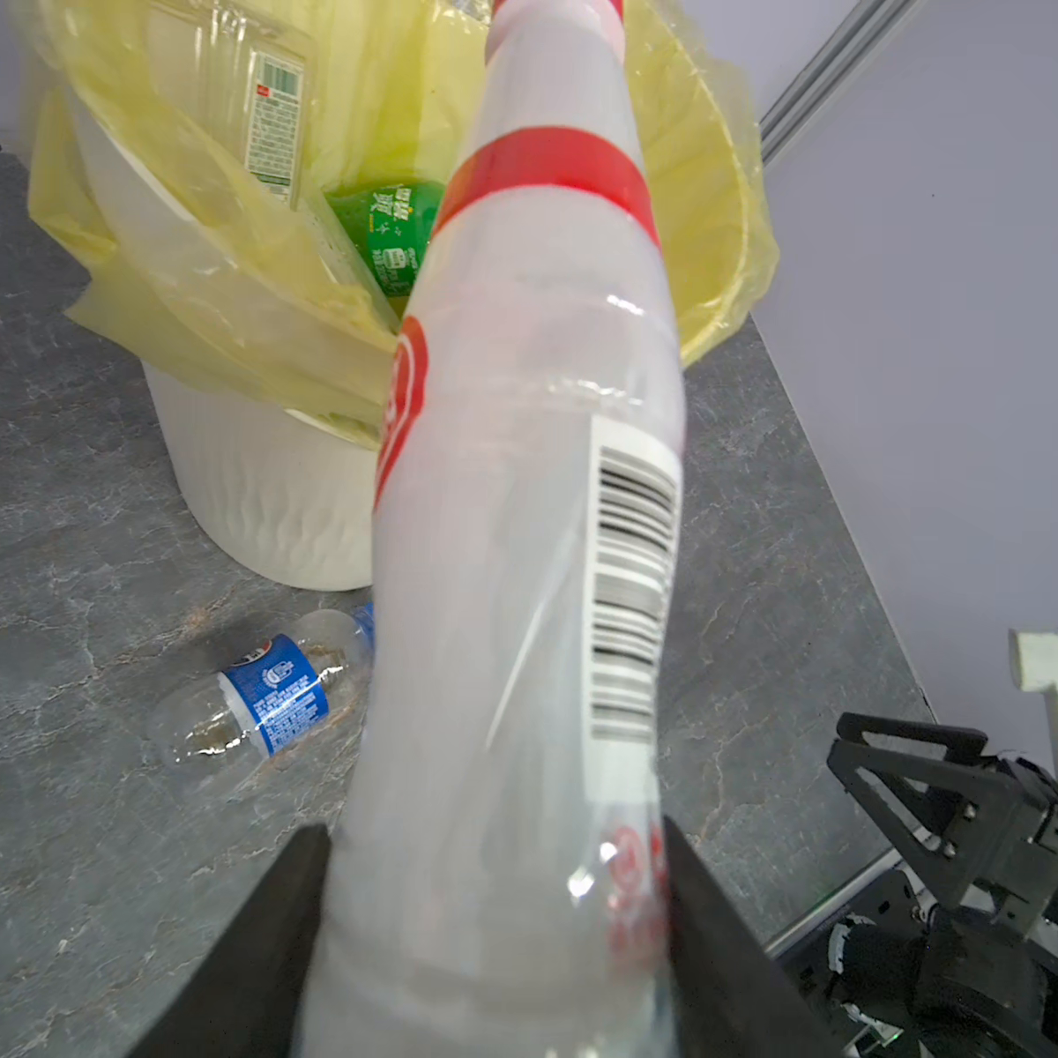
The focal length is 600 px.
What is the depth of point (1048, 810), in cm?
28.7
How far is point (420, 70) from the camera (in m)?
0.333
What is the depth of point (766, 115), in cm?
70.4
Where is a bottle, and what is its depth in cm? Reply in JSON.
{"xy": [526, 765], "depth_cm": 6.7}
